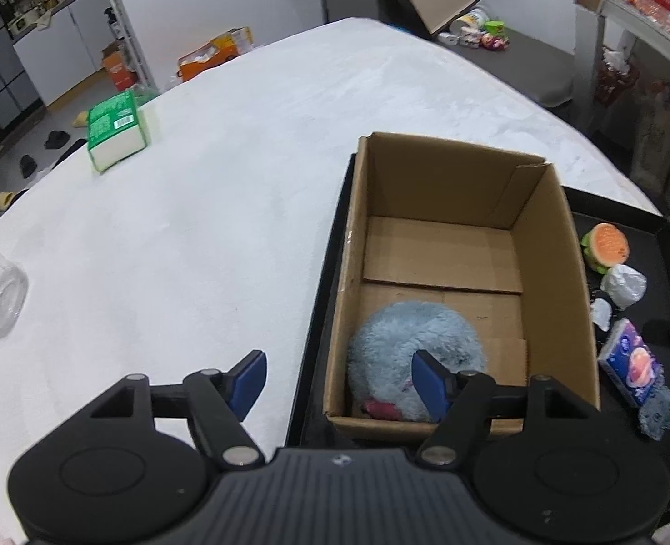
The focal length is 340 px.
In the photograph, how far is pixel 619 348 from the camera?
210 millimetres

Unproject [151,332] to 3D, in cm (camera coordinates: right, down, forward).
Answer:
(-17.5, 5.6, 28.3)

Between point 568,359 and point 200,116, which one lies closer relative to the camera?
point 568,359

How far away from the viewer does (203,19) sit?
1065mm

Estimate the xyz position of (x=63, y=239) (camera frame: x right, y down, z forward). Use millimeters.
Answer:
(-396, -50, 372)

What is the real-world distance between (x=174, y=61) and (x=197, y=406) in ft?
5.162

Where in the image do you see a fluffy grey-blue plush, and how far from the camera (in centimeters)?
(404, 336), 17.6 centimeters

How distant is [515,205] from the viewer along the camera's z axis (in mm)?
264

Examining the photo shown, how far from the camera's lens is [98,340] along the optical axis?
0.285 meters

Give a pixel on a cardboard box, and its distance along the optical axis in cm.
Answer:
(558, 264), 19.9 cm

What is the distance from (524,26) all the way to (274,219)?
944mm

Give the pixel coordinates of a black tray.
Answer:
(636, 227)

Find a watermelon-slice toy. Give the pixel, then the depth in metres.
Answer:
(606, 245), 0.254 metres

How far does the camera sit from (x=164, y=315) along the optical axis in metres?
0.291

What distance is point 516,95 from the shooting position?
1.369ft

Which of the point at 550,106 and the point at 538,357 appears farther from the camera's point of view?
the point at 550,106

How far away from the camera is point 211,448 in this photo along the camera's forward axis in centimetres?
6.1

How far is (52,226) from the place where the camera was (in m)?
0.390

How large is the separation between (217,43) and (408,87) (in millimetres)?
1111

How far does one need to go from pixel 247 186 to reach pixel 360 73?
11.12 inches

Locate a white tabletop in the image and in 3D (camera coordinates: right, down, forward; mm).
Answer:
(208, 200), at (-145, -83, 362)

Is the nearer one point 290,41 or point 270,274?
point 270,274
